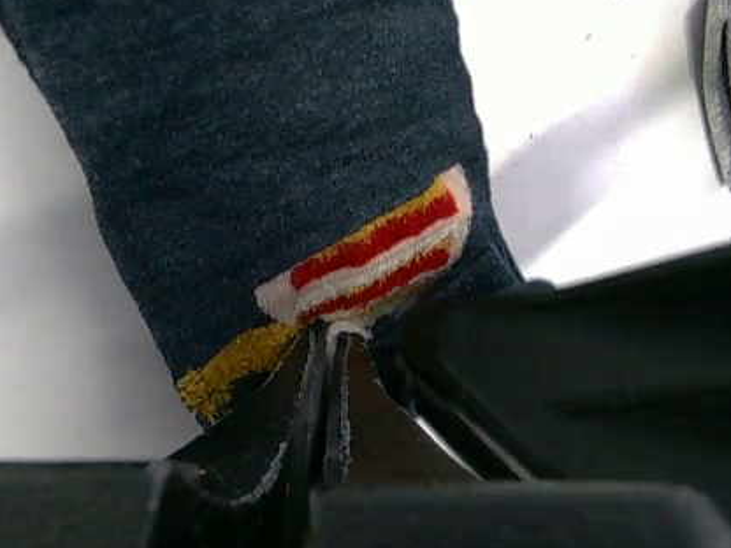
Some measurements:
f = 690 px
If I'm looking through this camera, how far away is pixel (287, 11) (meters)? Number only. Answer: 0.118
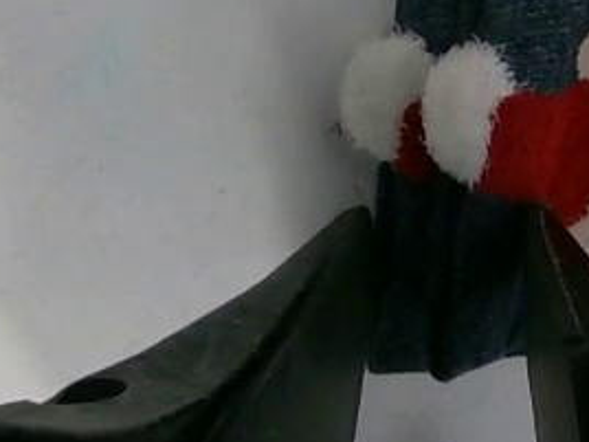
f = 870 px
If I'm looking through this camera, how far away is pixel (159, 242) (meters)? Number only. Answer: 0.154
